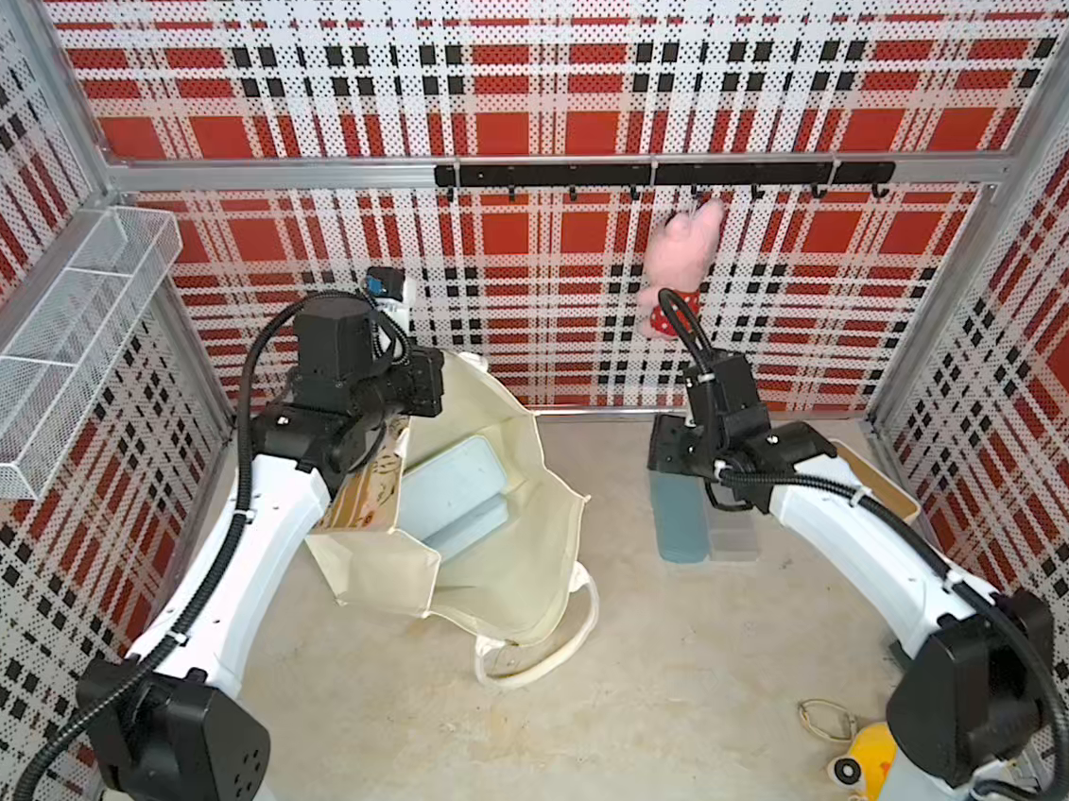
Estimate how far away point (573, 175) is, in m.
0.900
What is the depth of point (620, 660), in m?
0.943
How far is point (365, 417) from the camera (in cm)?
60.3
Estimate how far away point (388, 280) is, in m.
0.667
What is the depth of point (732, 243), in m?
1.032
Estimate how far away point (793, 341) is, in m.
1.176
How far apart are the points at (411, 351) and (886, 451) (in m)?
0.950
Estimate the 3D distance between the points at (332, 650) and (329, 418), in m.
0.488
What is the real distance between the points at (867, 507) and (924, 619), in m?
0.103
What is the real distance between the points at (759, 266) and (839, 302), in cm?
15.9
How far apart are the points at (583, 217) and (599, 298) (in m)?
0.155
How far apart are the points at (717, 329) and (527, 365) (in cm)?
33.0
